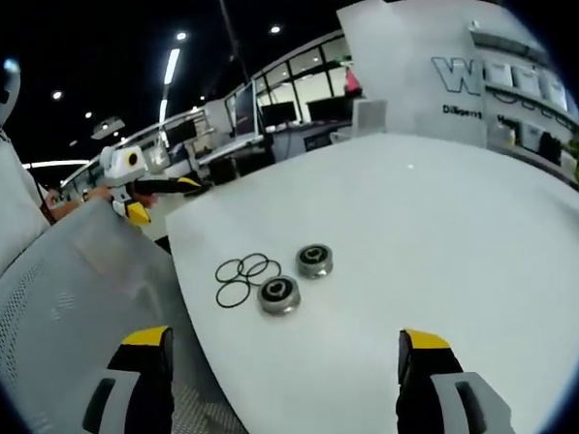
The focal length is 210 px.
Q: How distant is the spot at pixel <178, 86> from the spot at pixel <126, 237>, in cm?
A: 484.2 centimeters
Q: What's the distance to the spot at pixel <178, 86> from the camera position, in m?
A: I'd say 3.395 meters.
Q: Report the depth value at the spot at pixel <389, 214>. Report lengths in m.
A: 0.293 meters.
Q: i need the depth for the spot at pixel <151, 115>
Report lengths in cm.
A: Somewhere near 391.7 centimeters.
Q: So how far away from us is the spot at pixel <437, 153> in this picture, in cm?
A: Maybe 55.7 centimeters.
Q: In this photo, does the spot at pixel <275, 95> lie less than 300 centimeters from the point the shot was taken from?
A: No
